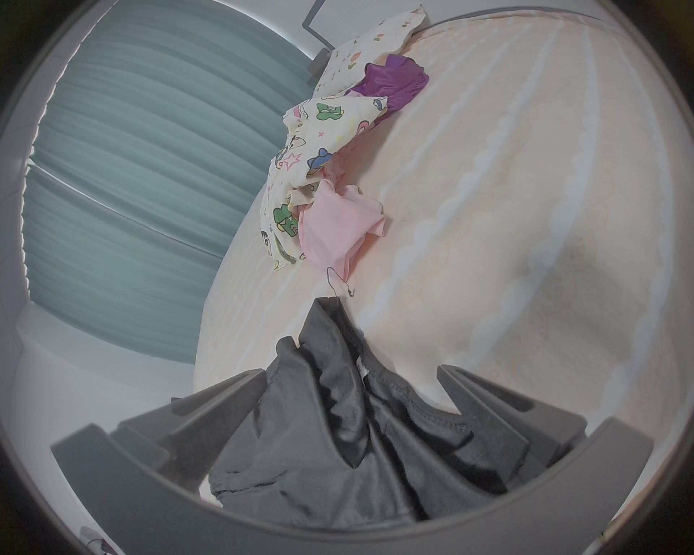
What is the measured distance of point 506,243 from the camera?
9.4cm

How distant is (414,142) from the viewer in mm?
185

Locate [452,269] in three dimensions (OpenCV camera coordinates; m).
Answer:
(0.071, -0.006, 0.115)

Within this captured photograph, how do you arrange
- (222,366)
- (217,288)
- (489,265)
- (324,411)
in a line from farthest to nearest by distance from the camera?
(217,288), (222,366), (324,411), (489,265)

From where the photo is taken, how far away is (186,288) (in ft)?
4.676

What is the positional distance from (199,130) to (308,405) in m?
1.661

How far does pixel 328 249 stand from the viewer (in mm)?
175

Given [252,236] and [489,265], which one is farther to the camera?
[252,236]

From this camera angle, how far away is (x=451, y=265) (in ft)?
0.382

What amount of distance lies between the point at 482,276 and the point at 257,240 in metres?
0.566

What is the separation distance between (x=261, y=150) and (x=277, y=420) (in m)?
1.574

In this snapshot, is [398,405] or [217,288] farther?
[217,288]

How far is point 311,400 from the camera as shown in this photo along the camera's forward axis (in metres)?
0.137

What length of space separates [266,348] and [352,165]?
31.0cm

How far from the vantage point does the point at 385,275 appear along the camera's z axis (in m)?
0.153

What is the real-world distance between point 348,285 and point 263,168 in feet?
4.855

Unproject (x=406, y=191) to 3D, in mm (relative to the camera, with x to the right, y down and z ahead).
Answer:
(58, -84, 167)

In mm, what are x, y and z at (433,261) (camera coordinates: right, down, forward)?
(62, -12, 127)

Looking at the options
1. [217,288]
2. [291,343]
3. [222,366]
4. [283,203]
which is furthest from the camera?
[217,288]

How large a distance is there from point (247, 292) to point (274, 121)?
4.528 ft

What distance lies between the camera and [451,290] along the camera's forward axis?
111 mm

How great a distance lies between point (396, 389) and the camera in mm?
112
